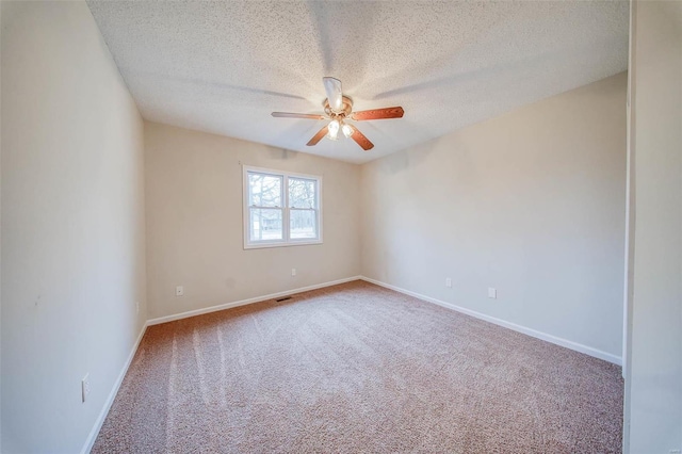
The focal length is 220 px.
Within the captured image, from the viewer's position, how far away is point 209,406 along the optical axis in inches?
60.1

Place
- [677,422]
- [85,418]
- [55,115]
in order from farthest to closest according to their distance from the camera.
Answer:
[85,418]
[55,115]
[677,422]

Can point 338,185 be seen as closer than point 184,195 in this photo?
No

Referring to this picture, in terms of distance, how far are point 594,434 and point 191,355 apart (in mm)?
3002

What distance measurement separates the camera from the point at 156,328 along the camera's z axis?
2.64 metres

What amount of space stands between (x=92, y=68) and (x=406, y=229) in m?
3.73

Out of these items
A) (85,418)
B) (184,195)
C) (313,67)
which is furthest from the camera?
(184,195)

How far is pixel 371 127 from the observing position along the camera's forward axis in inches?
116

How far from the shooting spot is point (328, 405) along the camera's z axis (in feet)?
5.05

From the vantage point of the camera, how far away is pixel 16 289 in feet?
2.68

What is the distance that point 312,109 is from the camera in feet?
8.06

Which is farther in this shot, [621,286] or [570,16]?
[621,286]

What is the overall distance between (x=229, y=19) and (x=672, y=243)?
2285 millimetres

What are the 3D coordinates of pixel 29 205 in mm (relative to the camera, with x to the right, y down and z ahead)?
(-1219, -85, 879)

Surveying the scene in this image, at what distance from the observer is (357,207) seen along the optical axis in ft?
15.6

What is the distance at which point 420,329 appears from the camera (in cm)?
260

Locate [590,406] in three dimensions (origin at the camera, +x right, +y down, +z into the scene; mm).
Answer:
(1679, 1207, 1511)

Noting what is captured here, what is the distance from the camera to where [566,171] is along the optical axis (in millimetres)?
2188

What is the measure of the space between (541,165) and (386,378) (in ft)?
8.50

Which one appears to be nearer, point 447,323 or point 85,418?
point 85,418

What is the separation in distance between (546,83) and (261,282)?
162 inches

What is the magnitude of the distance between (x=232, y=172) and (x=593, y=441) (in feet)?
13.7

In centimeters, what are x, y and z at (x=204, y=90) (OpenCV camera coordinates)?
(-129, -129, 211)
